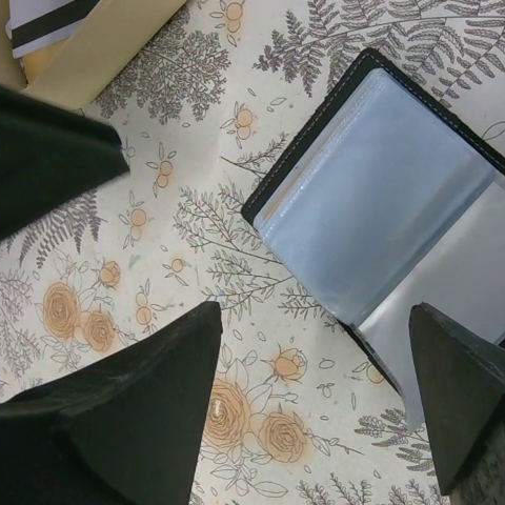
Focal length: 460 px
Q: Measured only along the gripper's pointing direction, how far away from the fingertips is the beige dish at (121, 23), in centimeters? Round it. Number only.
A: 17
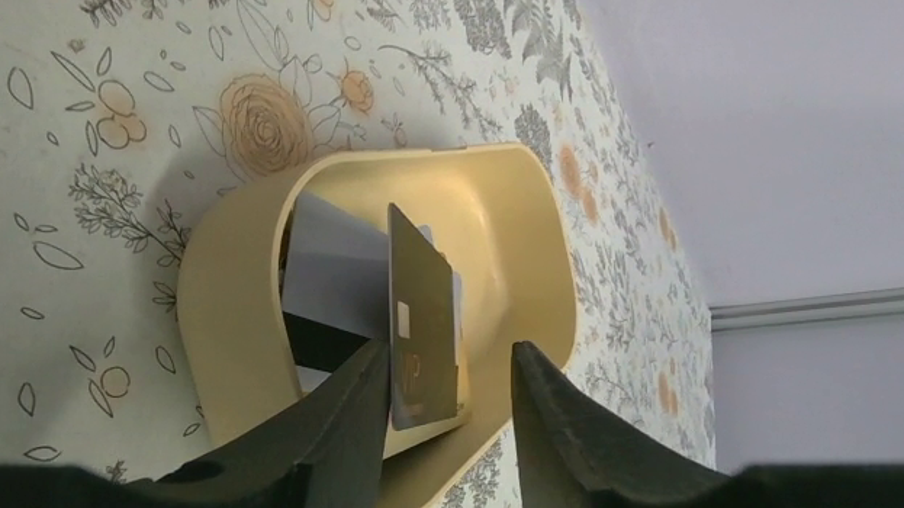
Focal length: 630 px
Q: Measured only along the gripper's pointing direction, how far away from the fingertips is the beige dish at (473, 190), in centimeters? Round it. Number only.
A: 14
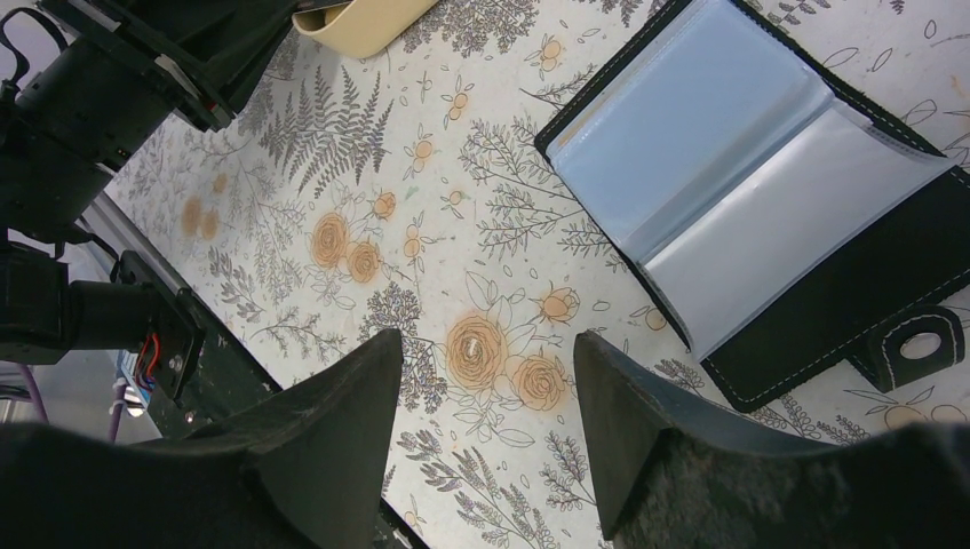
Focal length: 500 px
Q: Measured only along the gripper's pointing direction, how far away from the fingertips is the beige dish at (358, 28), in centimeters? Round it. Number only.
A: 24
